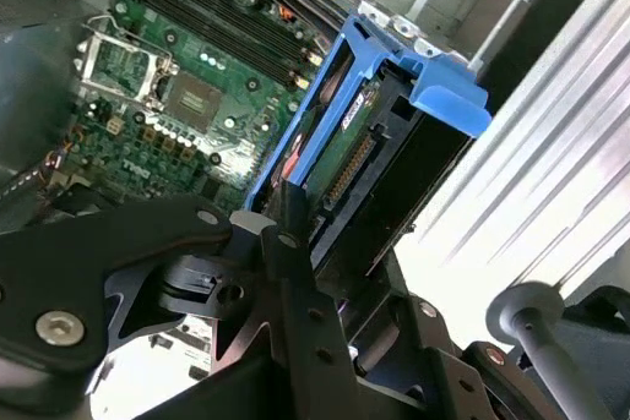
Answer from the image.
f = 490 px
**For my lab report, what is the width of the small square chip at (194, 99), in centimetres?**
4.2 centimetres.

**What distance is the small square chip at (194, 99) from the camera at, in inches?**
16.3 inches.

